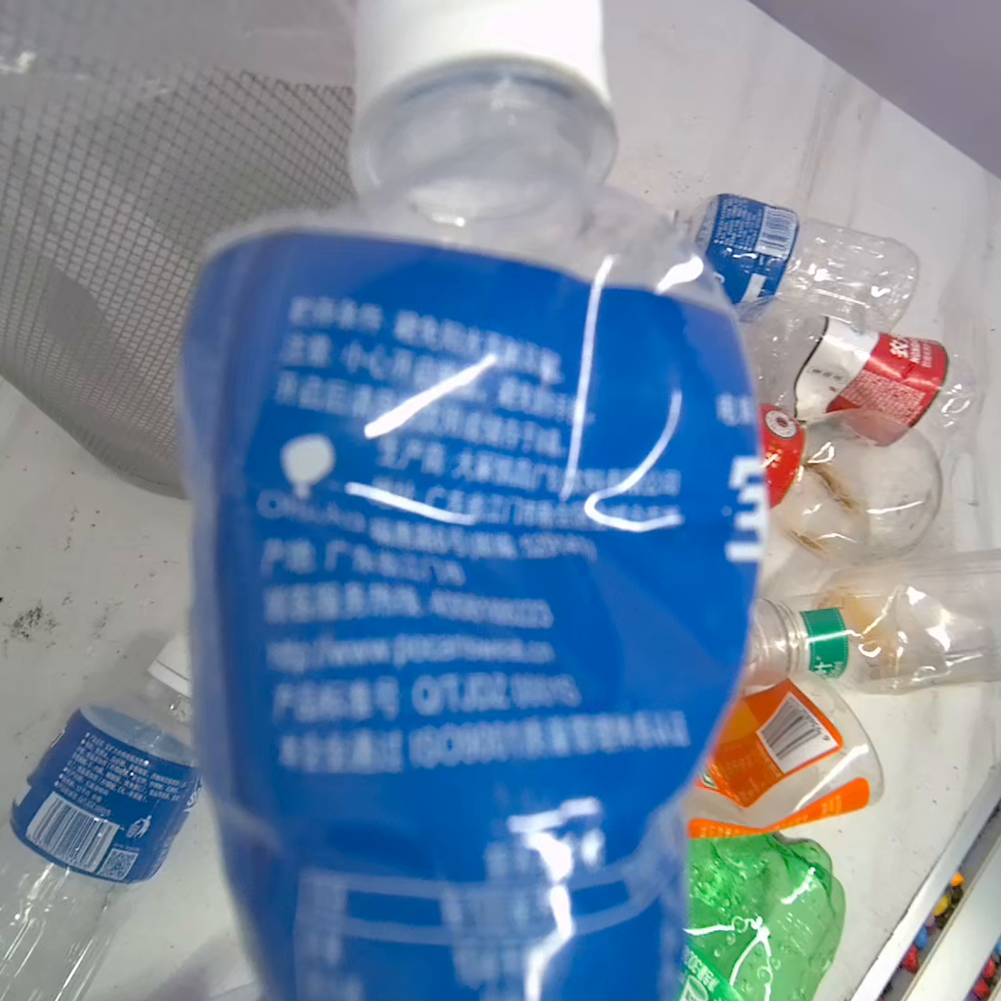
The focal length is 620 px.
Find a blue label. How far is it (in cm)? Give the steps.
Location: (104, 806)
Opposite edges: (35, 770), (172, 839)
Size in the image = √((172 − 35)² + (839 − 770)²) = 153 px
Real size ≈ 5.9 cm
Distance from the camera = focal length × real size ÷ size in the image = 620 × 5.9 ÷ 153 = 23.9 cm
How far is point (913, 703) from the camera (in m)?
0.339
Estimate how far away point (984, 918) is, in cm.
30.9
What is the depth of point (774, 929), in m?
0.264
